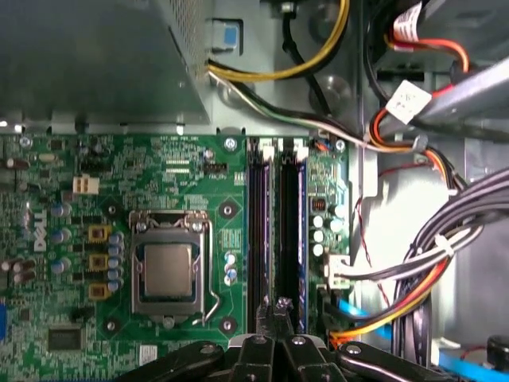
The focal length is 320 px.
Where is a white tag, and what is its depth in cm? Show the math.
Pixel: (409, 100)
Endpoints: (394, 93), (420, 111)
Apparent span = √((420 - 394)² + (111 - 93)²) = 32 px
Physical span ≈ 1.3 cm
Distance = focal length × physical span / apparent span = 320 × 1.3 / 32 = 13.0 cm
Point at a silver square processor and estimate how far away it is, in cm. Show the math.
Pixel: (169, 268)
Endpoints: (168, 243), (168, 297)
Apparent span = 297 - 243 = 54 px
Physical span ≈ 3.4 cm
Distance = focal length × physical span / apparent span = 320 × 3.4 / 54 = 20.1 cm
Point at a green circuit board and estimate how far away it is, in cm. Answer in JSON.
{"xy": [120, 159], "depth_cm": 20.6}
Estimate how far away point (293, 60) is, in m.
0.22
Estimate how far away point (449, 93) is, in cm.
12.5
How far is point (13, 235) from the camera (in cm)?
20.2
